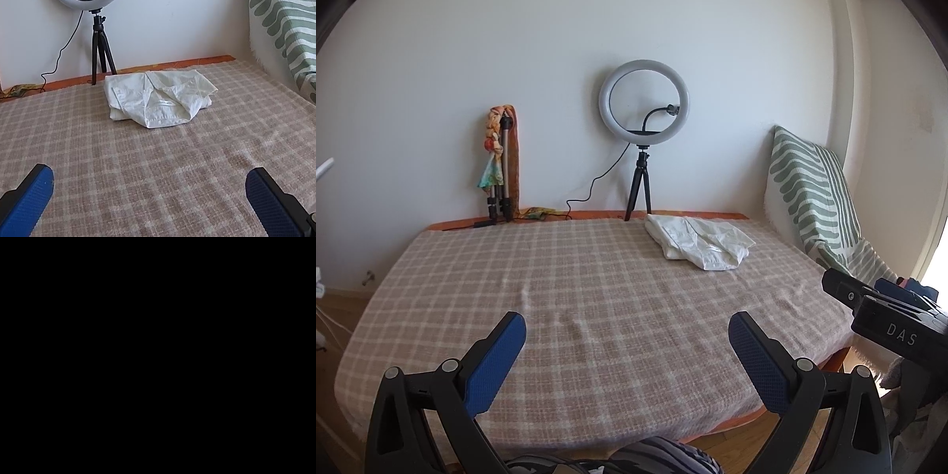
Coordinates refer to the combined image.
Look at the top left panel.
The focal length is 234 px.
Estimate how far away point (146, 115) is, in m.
0.490
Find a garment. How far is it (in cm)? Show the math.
Position in the image: (160, 99)
Edges: (108, 101), (210, 98)
Span in the image = sqrt((210 - 108)**2 + (101 - 98)**2) = 102 px
Actual span ~ 23.1 cm
Depth = focal length * actual span / span in the image = 234 * 23.1 / 102 = 53.0 cm
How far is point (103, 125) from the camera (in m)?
0.502
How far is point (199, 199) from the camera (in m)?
0.322
